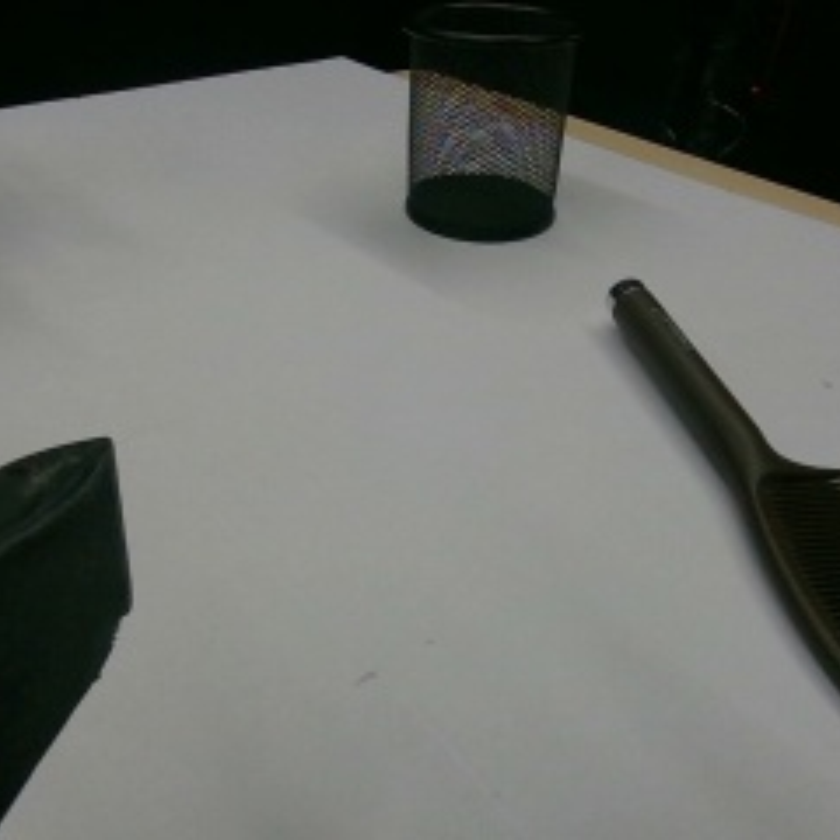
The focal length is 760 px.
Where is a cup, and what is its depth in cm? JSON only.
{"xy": [488, 47], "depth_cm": 33.4}
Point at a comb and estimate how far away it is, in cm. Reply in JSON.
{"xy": [810, 505], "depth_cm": 22.4}
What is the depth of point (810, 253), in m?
0.395
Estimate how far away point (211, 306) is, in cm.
33.6
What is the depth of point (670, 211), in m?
0.433
